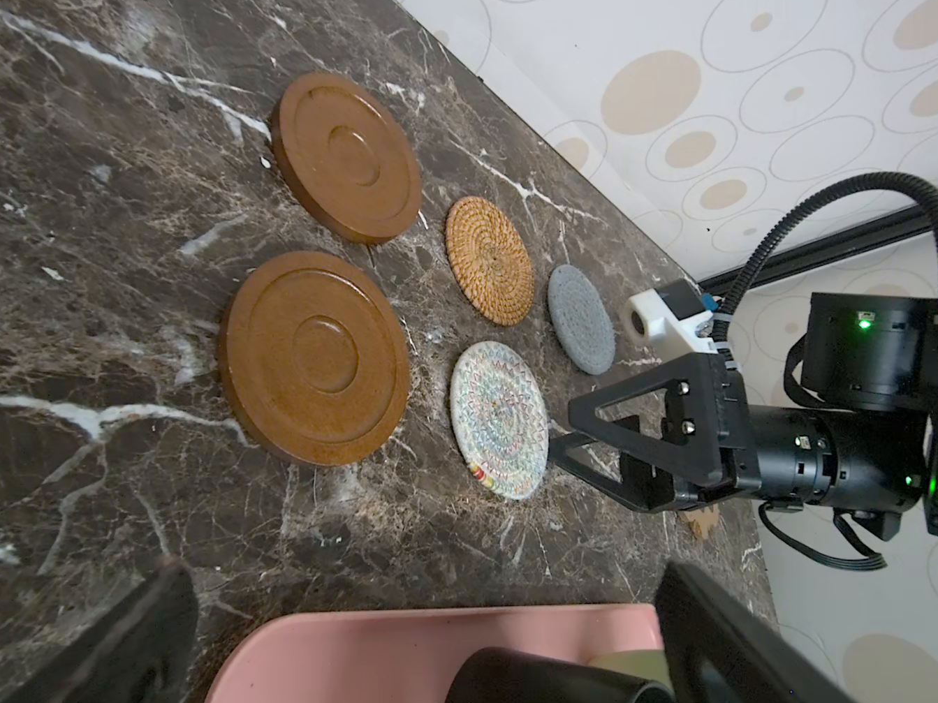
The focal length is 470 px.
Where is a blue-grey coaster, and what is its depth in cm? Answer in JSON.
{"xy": [580, 318], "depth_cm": 46.1}
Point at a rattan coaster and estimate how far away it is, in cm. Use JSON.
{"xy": [487, 251], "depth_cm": 38.7}
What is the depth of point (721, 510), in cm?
58.0
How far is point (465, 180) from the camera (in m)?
0.404
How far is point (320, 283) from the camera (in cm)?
26.0
